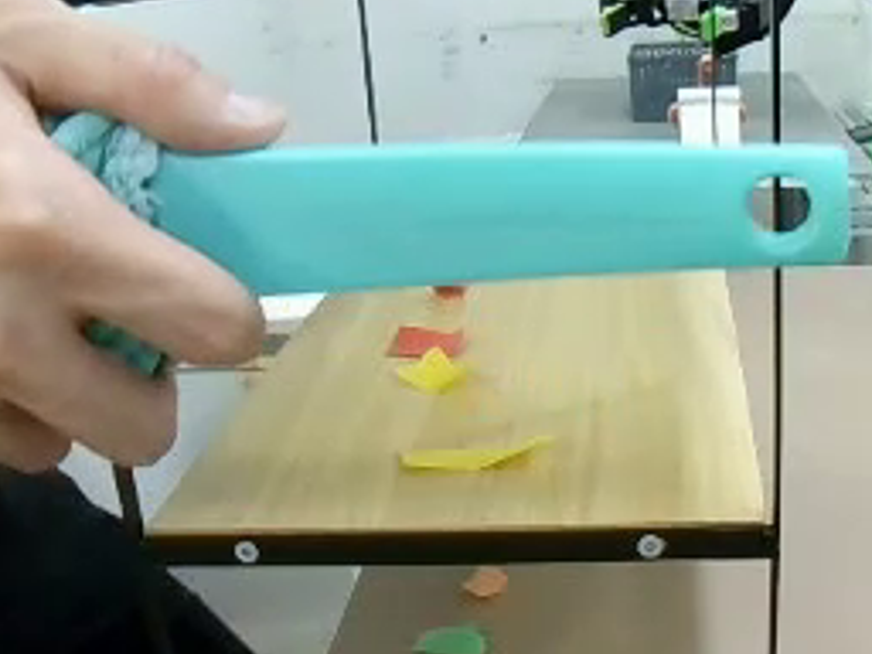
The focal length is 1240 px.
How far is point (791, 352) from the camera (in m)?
0.934
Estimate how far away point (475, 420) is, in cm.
44.4
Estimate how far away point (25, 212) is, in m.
0.209
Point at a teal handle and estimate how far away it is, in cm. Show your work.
Location: (298, 216)
Edge pixels: (498, 145), (504, 277)
Size in pixels = √((504 − 498)² + (277 − 145)²) = 132 px
Actual size ≈ 2.7 cm
Depth = focal length × actual size / size in pixels = 1240 × 2.7 / 132 = 25.4 cm
